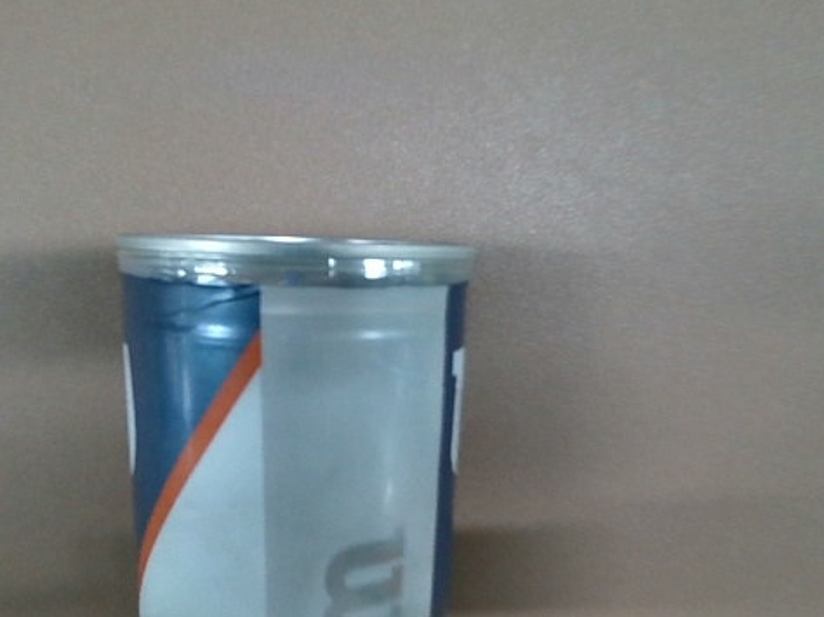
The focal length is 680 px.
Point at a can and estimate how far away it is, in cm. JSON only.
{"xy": [294, 496], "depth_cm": 12.7}
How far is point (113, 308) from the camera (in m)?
0.187
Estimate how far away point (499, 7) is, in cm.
17.0
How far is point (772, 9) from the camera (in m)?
0.171
